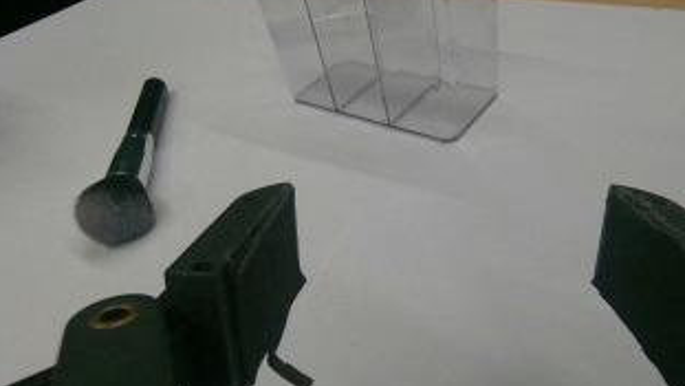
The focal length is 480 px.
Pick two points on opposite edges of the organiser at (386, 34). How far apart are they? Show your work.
Real size: about 13.2 cm
Opposite edges: (274, 40), (496, 40)
Apparent size = 496 - 274 = 222 px
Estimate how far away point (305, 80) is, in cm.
29.7
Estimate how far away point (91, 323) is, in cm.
6.6
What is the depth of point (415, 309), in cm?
18.9
